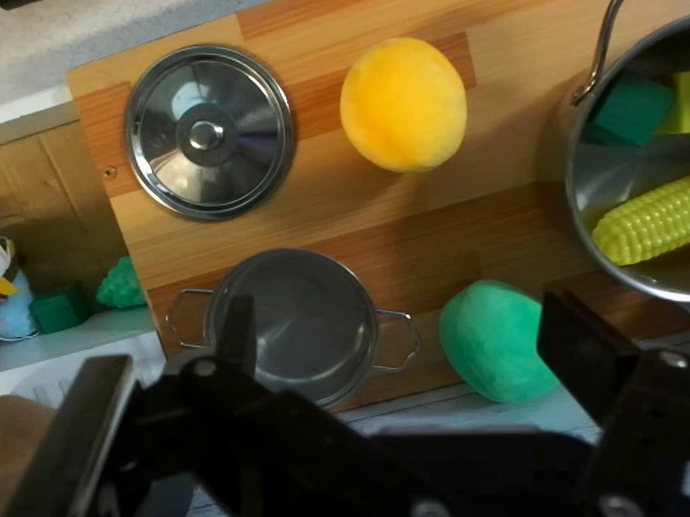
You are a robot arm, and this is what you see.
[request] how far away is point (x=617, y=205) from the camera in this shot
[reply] about 34.0 centimeters
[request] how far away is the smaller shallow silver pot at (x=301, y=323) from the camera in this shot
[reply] about 36.0 centimeters
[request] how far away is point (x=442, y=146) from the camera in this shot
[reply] about 28.6 centimeters
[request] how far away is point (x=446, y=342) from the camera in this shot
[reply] about 35.8 centimeters
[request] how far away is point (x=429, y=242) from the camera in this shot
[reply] about 35.3 centimeters
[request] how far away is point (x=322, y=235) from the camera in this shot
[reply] about 35.1 centimeters
